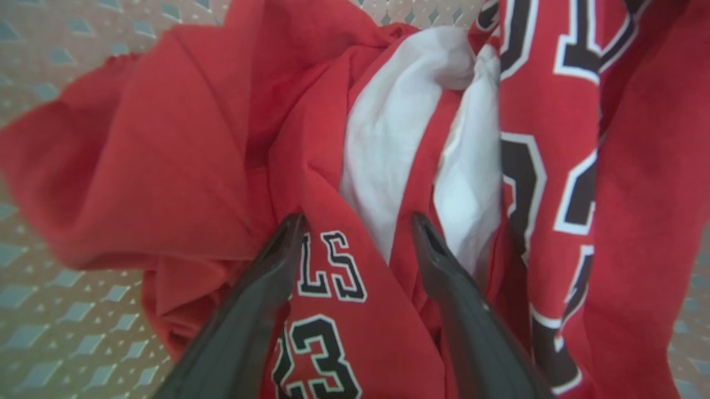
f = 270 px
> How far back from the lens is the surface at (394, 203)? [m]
0.104m
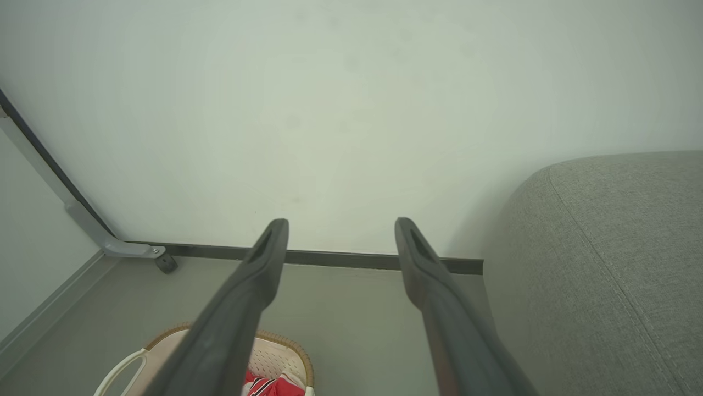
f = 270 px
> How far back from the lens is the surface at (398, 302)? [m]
0.589m
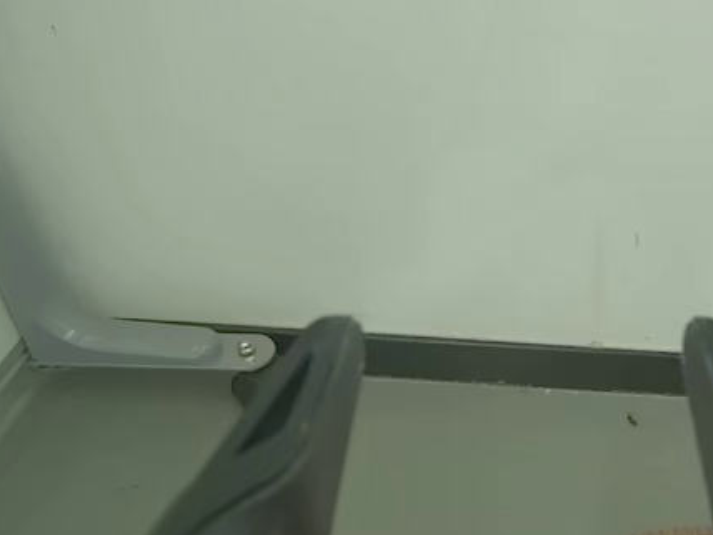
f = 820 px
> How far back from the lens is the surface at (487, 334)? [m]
0.714m
